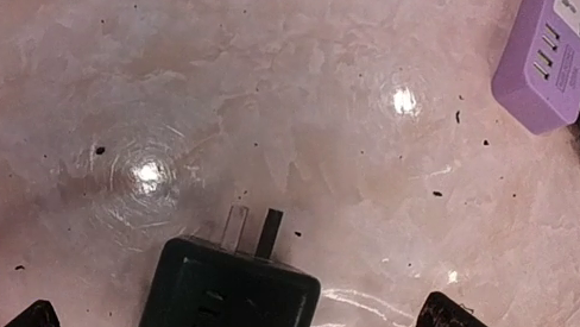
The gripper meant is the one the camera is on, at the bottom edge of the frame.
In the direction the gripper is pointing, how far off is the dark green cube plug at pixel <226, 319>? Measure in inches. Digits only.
0.9
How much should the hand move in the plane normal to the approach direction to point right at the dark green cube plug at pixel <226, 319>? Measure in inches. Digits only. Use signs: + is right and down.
(-0.1, 1.1)
